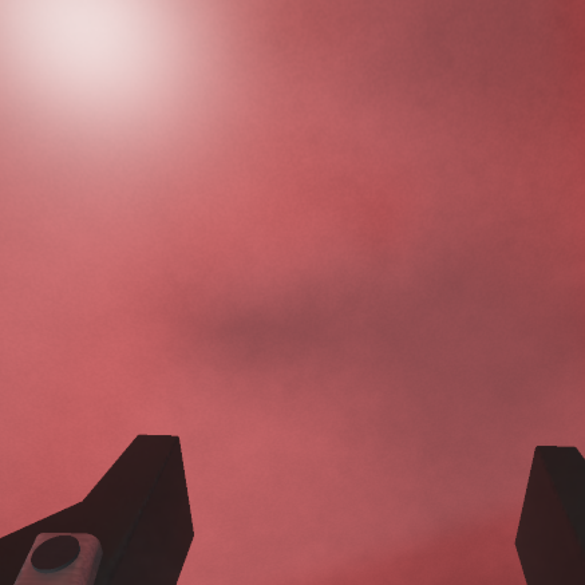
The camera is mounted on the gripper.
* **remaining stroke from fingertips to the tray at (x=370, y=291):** 6.8 cm
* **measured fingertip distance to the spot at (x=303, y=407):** 7.3 cm
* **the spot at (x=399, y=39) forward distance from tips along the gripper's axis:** 6.8 cm
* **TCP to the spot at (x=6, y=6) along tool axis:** 5.6 cm
